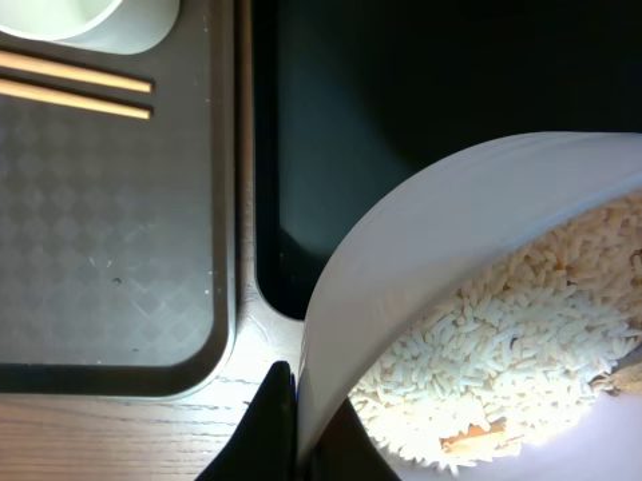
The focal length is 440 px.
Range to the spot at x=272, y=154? The camera is 23.4 cm from the spot at x=272, y=154.
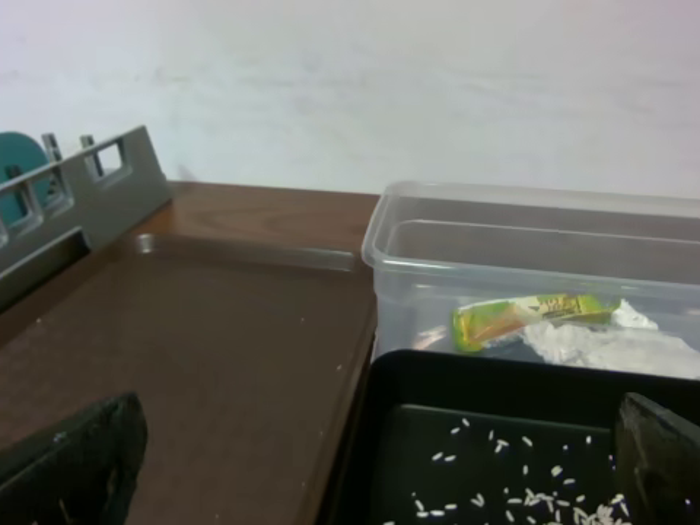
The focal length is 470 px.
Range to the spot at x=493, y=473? The camera is 27.0 cm from the spot at x=493, y=473.
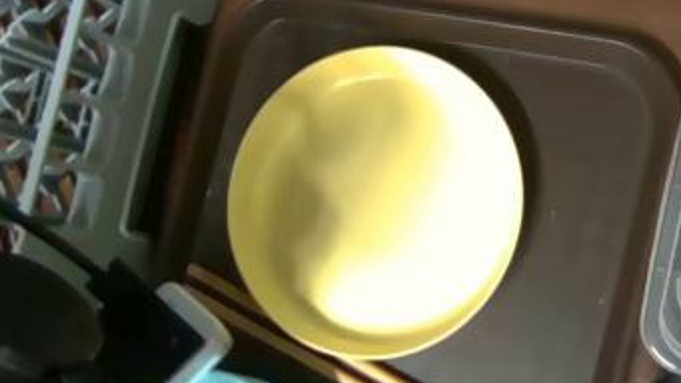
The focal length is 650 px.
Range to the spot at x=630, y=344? The camera is 33.1 cm from the spot at x=630, y=344.
